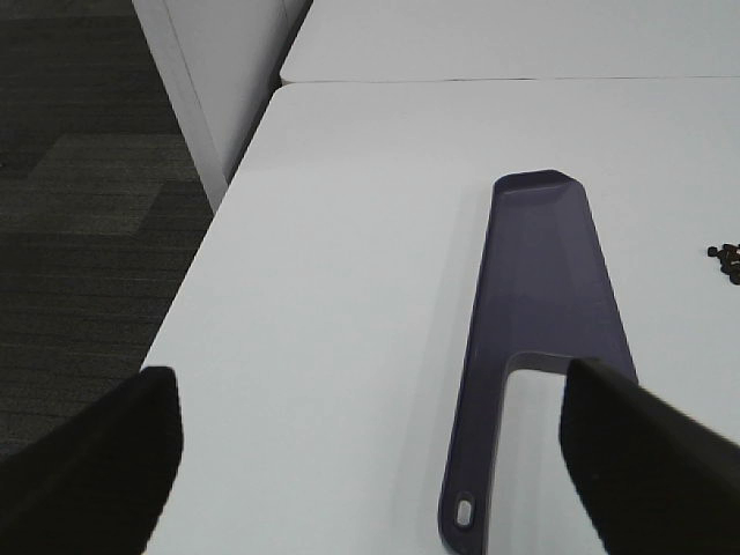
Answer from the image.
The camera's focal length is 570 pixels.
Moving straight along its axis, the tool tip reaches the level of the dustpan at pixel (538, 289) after 12.6 in.
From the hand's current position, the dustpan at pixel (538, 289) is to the right.
